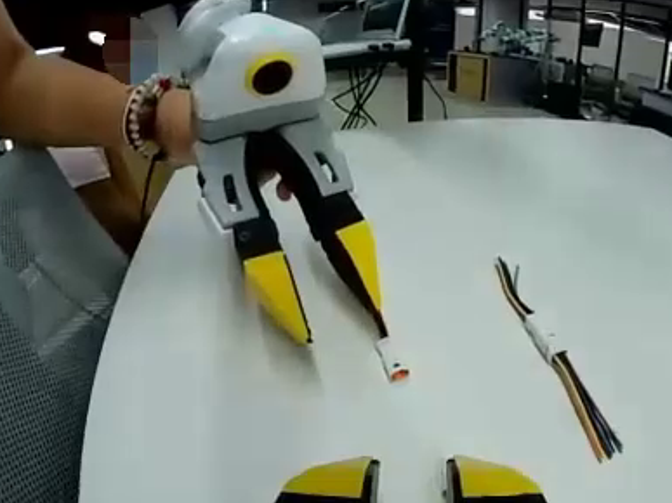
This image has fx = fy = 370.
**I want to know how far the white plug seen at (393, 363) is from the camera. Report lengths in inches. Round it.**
Roughly 8 in from the viewpoint.

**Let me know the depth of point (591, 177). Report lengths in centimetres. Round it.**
39 cm from the camera.

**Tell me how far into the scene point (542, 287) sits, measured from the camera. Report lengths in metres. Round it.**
0.23 m.

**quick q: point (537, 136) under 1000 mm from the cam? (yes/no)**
yes

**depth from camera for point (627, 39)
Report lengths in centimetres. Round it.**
Point (627, 39) sits about 320 cm away.

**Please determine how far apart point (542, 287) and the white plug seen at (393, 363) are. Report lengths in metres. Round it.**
About 0.13 m.

